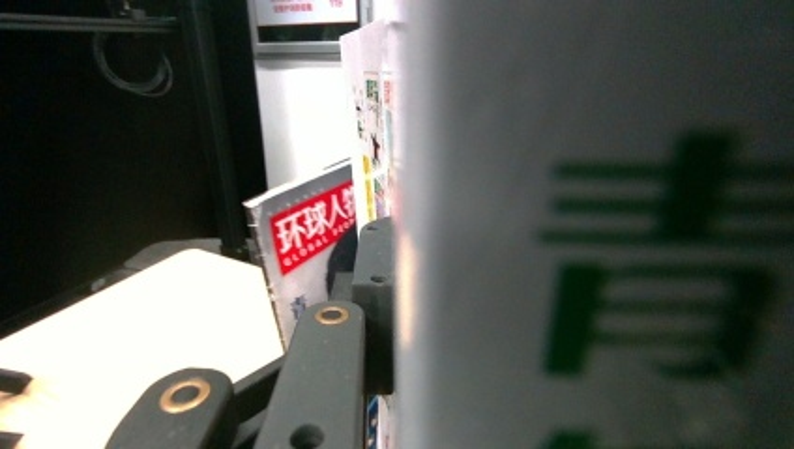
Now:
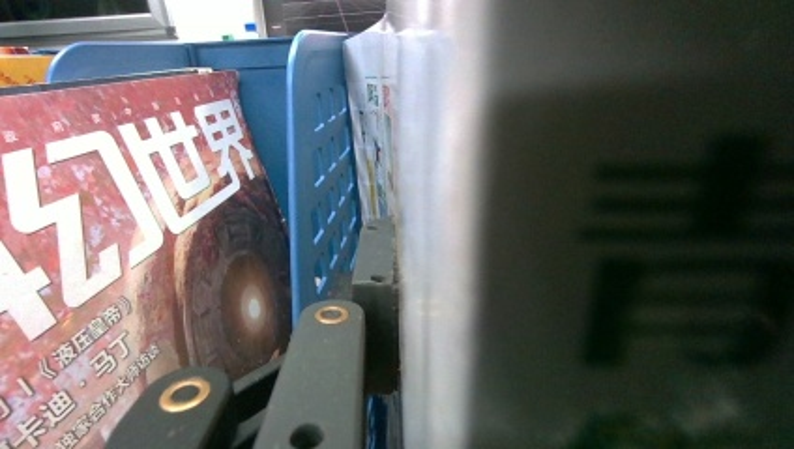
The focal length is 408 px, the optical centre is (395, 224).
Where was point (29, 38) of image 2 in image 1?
[276, 54]
